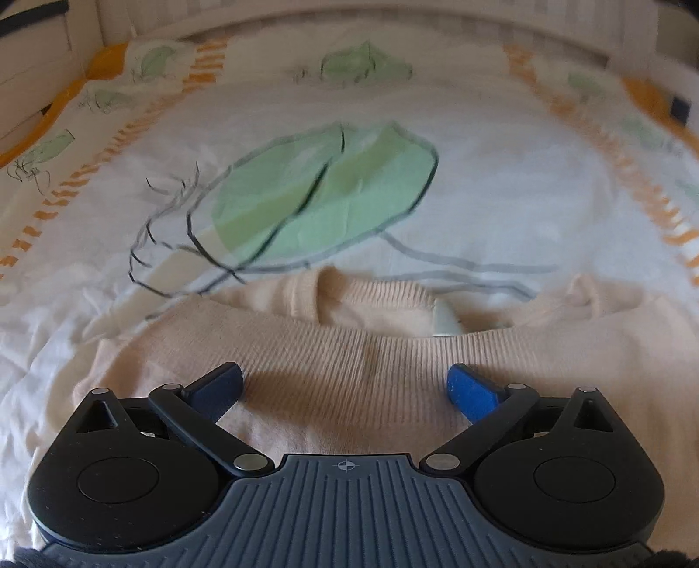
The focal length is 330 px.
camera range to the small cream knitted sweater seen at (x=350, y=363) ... 14.8 centimeters
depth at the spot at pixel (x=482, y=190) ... 24.4 centimeters
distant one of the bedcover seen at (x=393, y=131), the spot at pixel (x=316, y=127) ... The spot at pixel (x=316, y=127)
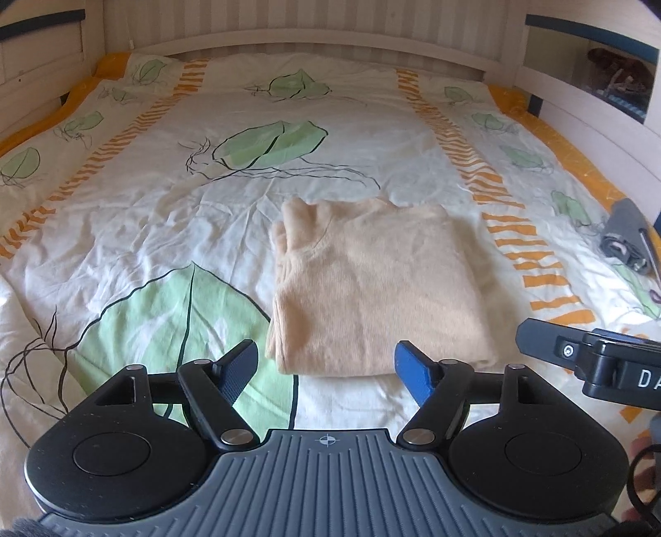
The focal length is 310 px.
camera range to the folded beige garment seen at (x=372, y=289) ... 24.6 centimeters
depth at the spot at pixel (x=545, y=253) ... 35.2 centimeters
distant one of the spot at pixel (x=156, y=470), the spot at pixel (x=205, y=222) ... The spot at pixel (x=205, y=222)
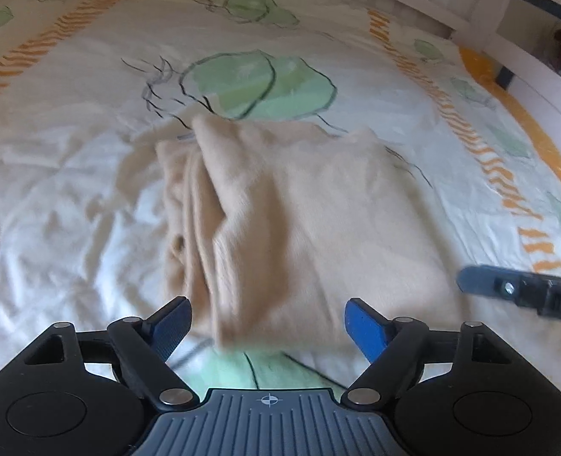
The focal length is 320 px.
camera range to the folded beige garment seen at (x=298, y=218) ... 20.5 centimeters
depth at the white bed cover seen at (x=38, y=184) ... 20.2 centimeters
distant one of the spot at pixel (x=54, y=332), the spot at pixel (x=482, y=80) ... The spot at pixel (x=482, y=80)
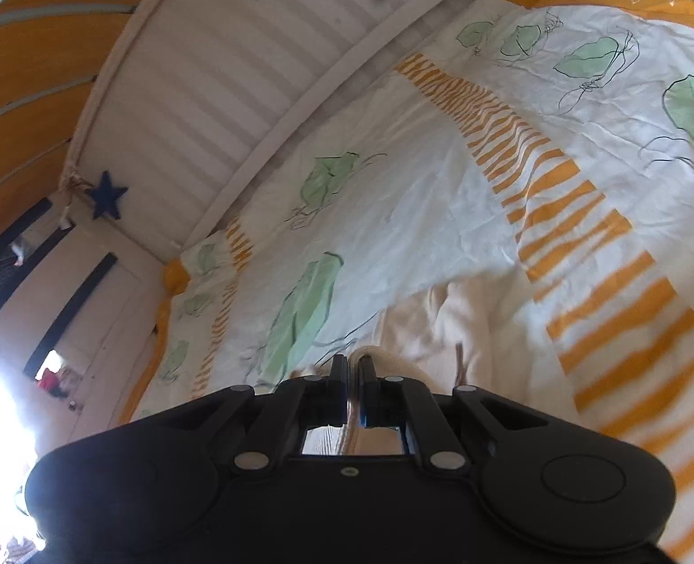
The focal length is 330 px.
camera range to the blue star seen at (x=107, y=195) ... 116.6 centimeters
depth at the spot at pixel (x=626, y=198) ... 18.3 centimeters
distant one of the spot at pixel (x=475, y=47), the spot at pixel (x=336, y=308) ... The spot at pixel (x=475, y=47)
